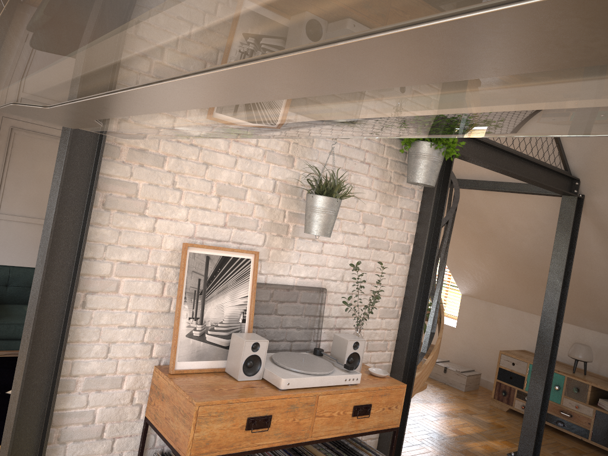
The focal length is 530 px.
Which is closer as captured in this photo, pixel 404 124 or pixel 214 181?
pixel 404 124

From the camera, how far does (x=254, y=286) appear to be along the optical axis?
2622 millimetres

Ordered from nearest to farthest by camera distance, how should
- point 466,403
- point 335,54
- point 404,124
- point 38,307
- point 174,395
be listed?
point 335,54
point 404,124
point 38,307
point 174,395
point 466,403

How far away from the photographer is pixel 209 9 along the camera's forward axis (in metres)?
0.19

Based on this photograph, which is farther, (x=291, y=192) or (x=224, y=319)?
(x=291, y=192)

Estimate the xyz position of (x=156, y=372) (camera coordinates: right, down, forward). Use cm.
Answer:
(-66, 75, 237)

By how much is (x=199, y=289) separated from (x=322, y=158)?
1.00 meters

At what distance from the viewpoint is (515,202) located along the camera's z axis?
17.4 feet

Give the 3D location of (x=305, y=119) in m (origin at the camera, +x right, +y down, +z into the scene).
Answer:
(0.00, -0.06, 0.37)

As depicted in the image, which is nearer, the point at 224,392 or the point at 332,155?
the point at 224,392

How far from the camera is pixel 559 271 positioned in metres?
4.58

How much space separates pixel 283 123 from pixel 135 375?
2.27m

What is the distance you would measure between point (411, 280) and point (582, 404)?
3210 millimetres

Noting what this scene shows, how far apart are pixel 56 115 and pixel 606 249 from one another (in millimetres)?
5323

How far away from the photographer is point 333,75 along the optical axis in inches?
9.5

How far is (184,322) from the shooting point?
239cm

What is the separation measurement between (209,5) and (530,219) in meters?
5.64

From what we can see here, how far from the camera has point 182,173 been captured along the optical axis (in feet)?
7.95

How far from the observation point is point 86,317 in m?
2.22

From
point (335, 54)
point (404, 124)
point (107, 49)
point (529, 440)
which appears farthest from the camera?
point (529, 440)

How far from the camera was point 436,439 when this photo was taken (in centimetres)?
472

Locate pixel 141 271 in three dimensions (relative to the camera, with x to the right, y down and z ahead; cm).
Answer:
(-72, 29, 235)

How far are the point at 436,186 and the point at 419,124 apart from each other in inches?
125
